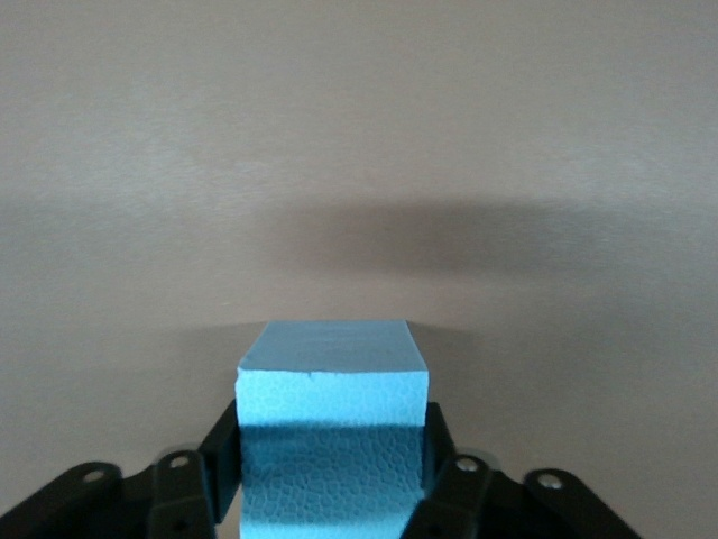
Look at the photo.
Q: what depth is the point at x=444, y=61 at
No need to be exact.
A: The z-distance from the camera to the point at x=444, y=61 is 168 mm.
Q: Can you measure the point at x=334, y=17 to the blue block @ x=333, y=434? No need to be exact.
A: The blue block @ x=333, y=434 lies at a distance from the point at x=334, y=17 of about 150 mm.
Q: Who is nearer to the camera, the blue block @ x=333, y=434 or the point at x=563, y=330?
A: Between the blue block @ x=333, y=434 and the point at x=563, y=330, the lens is nearest to the blue block @ x=333, y=434.
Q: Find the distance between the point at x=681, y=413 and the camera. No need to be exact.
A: Along the camera's viewing axis, the point at x=681, y=413 is 191 mm out.
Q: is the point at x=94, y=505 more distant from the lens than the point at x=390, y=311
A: No.
